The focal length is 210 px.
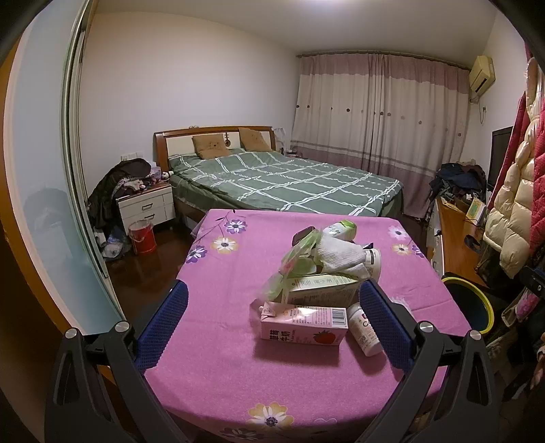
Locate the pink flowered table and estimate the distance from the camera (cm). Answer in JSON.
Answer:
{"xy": [218, 368], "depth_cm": 23.4}

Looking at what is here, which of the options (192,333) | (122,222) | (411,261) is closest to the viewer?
(192,333)

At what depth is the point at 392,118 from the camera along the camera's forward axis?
242.6 centimetres

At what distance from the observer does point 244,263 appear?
0.457 meters

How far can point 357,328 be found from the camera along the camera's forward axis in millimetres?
272

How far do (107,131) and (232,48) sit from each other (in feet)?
6.395

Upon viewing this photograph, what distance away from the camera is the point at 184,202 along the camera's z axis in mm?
1852

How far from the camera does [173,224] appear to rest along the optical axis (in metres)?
2.130

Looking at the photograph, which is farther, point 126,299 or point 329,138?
point 329,138

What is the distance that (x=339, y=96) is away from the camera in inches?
111.38

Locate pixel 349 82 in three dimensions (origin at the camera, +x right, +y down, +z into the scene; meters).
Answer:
(1.271, -2.283, 2.621)

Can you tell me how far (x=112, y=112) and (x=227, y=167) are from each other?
1.429 meters

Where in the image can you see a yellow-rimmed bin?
(473, 296)

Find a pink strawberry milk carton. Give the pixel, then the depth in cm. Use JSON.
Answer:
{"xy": [303, 323], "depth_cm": 26.1}

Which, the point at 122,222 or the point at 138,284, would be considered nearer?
the point at 138,284

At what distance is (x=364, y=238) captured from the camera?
22.20 inches

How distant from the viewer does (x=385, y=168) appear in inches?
108.47

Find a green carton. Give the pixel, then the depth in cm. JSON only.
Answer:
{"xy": [324, 289], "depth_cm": 29.9}

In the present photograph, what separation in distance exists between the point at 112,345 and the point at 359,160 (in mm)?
3465

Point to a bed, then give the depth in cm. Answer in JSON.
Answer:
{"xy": [279, 184], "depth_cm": 169.4}

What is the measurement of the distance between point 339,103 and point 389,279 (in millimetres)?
3360

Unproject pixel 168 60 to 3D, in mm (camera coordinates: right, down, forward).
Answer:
(-1155, -1861, 1608)

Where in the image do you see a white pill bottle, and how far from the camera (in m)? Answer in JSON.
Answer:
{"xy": [364, 329], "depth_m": 0.262}
